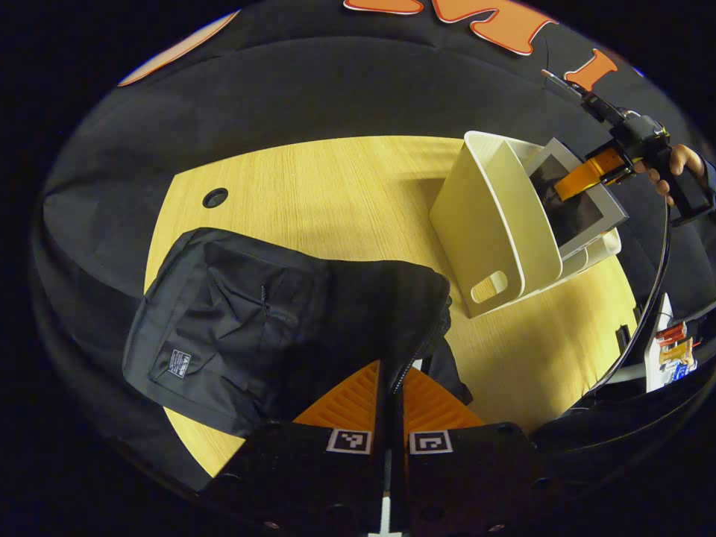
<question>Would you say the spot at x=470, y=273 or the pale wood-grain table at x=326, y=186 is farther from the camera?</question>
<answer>Given the spot at x=470, y=273 and the pale wood-grain table at x=326, y=186, the farther one from the lens is the pale wood-grain table at x=326, y=186.</answer>
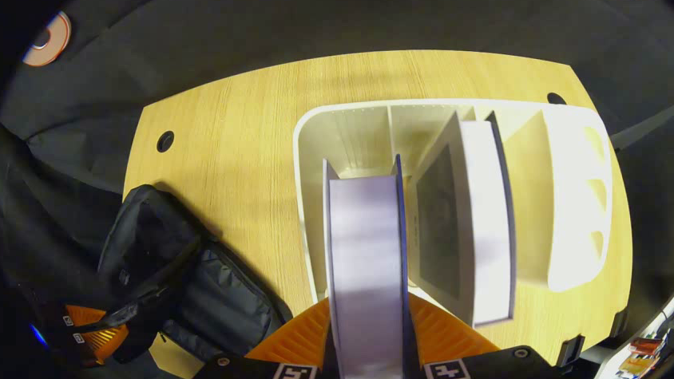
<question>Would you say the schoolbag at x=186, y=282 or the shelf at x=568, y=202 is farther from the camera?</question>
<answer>Given the schoolbag at x=186, y=282 and the shelf at x=568, y=202, the farther one from the lens is the schoolbag.</answer>
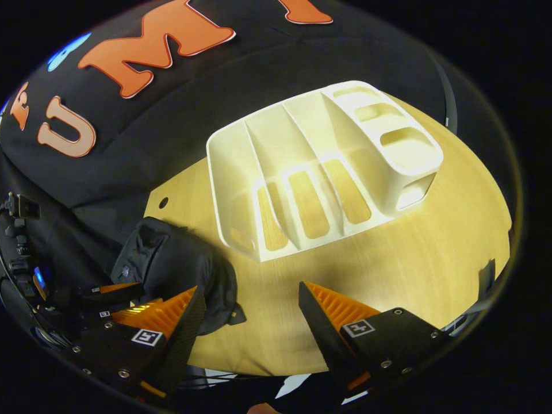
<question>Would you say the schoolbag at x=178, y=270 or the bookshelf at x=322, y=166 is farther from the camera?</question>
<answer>Given the schoolbag at x=178, y=270 and the bookshelf at x=322, y=166, the farther one from the lens is the bookshelf.</answer>
